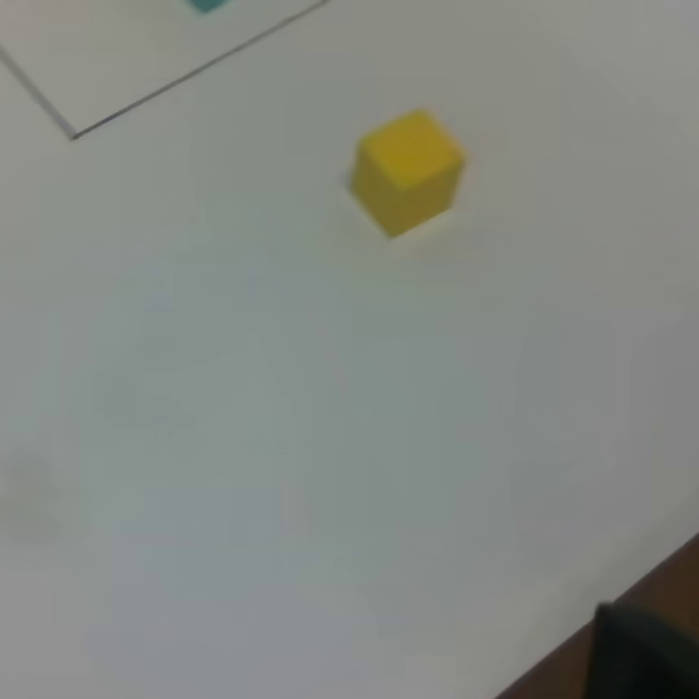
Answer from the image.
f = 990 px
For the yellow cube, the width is 0.054 m.
